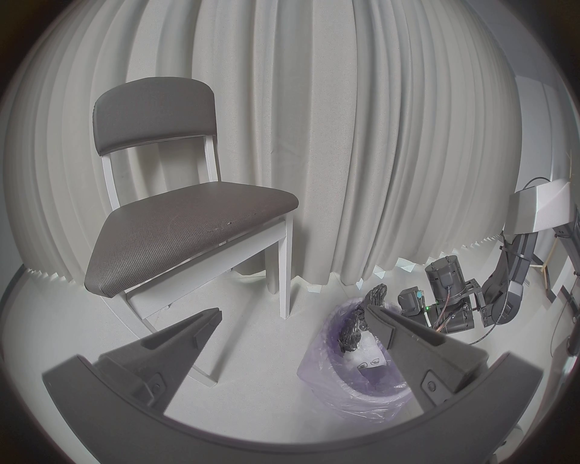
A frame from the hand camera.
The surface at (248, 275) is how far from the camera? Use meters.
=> Approx. 0.684 meters.
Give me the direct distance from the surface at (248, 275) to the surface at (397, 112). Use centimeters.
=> Approx. 83.8 centimeters.
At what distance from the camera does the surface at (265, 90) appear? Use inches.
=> Approx. 11.8 inches.
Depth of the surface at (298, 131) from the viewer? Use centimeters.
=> Approx. 41.0 centimeters.
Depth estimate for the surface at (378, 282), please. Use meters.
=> Approx. 0.691 meters.
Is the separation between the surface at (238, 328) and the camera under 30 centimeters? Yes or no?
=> No.
